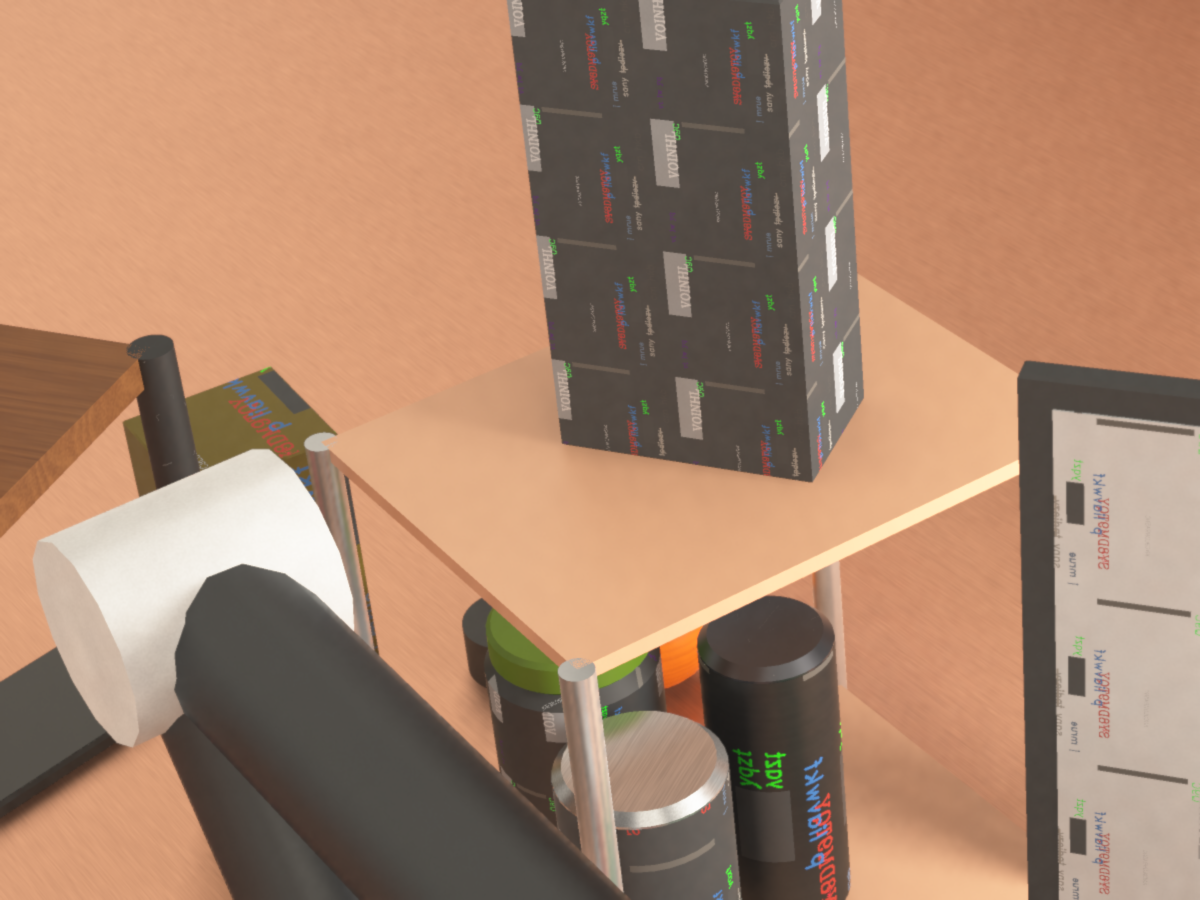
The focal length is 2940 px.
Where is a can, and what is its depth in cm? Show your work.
Position in the image: (780, 746)
Opposite edges: (726, 752), (841, 745)
Apparent size = √((841 - 726)² + (752 - 745)²) = 115 px
Physical size ≈ 4.6 cm
Distance = focal length · physical size / apparent size = 2940 · 4.6 / 115 = 117.6 cm
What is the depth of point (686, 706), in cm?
131.8
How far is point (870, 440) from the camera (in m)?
1.065
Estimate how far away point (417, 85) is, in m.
1.864
